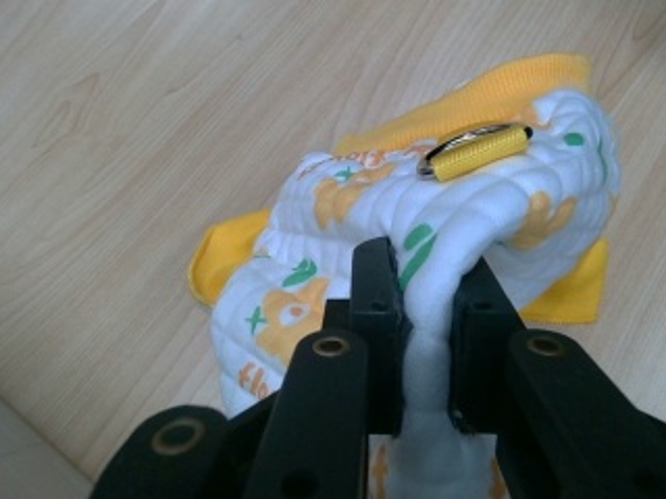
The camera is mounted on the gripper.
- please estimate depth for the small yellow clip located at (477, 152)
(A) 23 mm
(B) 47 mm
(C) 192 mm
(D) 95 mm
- D
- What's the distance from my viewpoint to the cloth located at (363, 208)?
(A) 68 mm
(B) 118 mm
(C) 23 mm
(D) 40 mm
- B
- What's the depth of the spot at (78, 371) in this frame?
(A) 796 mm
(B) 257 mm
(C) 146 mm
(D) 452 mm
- B
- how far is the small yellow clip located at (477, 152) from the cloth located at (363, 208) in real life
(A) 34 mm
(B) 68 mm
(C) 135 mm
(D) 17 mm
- A
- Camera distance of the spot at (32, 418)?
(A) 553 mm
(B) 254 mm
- B
